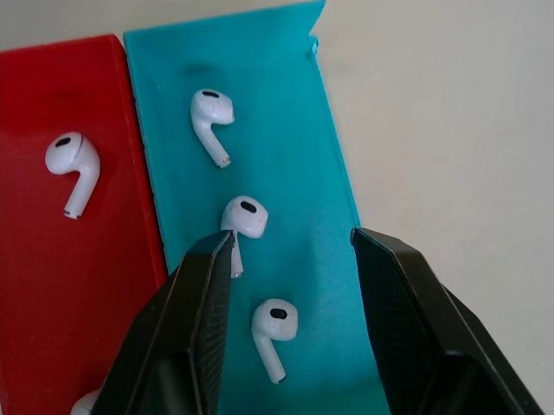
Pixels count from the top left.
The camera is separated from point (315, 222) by one hundred fifty millimetres.
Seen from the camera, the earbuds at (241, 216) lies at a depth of one hundred thirty-seven millimetres.
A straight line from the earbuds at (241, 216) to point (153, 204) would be thirty-four millimetres long.
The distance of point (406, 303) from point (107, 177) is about one hundred thirty-one millimetres.
